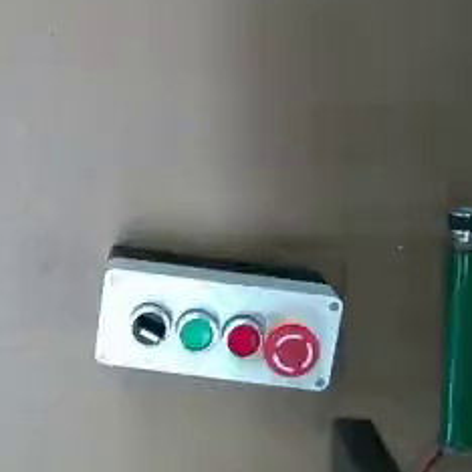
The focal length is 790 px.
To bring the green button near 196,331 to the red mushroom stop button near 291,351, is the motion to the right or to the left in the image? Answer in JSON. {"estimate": "right"}
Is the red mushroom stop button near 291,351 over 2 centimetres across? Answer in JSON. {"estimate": true}
